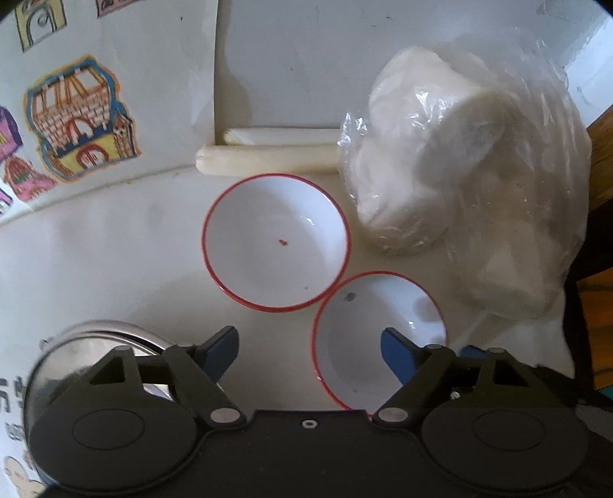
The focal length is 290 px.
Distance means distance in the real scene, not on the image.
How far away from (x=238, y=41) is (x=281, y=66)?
0.036m

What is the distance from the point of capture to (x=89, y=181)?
17.6 cm

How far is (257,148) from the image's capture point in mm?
198

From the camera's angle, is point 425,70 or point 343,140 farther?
point 343,140

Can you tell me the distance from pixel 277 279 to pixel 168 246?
0.273 ft

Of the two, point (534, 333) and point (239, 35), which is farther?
point (534, 333)

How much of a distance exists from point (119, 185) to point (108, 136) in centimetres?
5.1

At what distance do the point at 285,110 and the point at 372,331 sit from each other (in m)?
0.176

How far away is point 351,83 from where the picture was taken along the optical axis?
0.591 ft

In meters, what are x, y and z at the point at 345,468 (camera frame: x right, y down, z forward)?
(0.007, 0.038, 0.042)

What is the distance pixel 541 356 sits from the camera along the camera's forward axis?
0.705 feet

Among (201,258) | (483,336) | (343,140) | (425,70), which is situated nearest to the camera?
(425,70)

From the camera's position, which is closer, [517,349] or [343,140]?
[343,140]

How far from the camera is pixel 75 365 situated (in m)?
0.126

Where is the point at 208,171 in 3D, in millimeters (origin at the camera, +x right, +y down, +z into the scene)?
(-76, -69, 199)

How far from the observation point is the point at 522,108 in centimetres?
9.5

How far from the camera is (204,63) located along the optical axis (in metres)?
0.132

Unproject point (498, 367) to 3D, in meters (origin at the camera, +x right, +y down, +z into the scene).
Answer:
(0.064, 0.036, 0.077)

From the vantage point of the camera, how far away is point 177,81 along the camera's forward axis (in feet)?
0.449

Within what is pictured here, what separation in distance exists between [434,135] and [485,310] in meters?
0.178

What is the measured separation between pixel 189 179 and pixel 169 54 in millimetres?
105

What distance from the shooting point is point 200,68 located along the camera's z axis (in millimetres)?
135

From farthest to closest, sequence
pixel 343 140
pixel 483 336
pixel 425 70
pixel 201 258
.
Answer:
pixel 483 336
pixel 201 258
pixel 343 140
pixel 425 70
